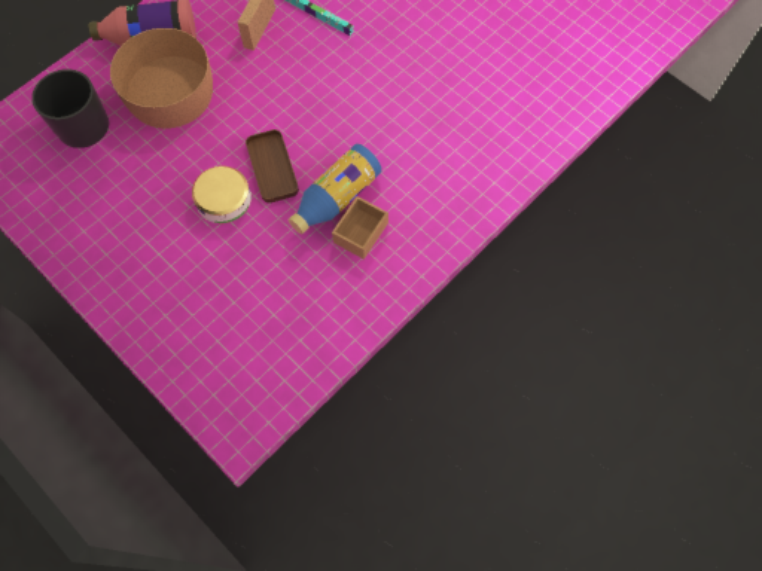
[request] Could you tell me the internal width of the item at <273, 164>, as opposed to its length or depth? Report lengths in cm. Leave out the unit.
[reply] 5.5
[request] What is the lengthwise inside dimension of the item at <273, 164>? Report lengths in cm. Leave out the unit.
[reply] 11.7
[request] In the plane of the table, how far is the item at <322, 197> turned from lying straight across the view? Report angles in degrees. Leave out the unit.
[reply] 48
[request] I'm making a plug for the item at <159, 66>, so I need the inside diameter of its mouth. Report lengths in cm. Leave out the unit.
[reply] 15.0
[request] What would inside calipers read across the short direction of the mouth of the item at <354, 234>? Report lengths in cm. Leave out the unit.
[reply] 4.8
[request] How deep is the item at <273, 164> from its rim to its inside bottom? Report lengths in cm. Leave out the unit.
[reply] 1.0
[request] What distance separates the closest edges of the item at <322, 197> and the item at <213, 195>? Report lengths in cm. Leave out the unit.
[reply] 7.4
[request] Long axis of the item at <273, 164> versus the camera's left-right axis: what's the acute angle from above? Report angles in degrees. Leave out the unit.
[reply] 72
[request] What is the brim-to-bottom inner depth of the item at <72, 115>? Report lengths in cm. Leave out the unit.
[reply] 8.2
